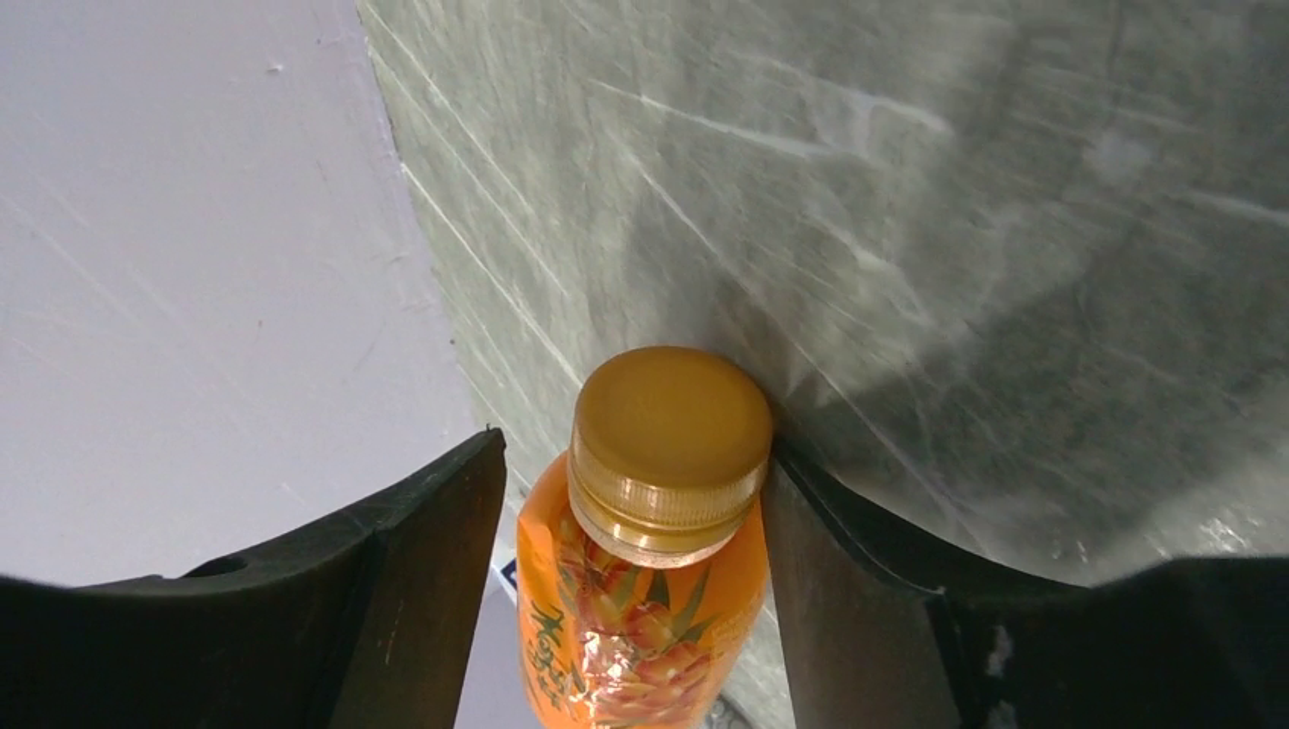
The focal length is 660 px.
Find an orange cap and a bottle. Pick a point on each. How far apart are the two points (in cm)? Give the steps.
Orange cap: at (674, 426), depth ≈ 12.9 cm
Bottle: at (642, 561), depth ≈ 13.2 cm
Offset across the image ≈ 2.8 cm
Depth offset = 13.2 - 12.9 = 0.3 cm
Straight-line distance = √(offset across the image² + depth offset²) = √(2.8² + 0.3²) = 2.8 cm
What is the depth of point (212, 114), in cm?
17.9
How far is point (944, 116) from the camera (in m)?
0.075
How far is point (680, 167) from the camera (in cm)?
11.6
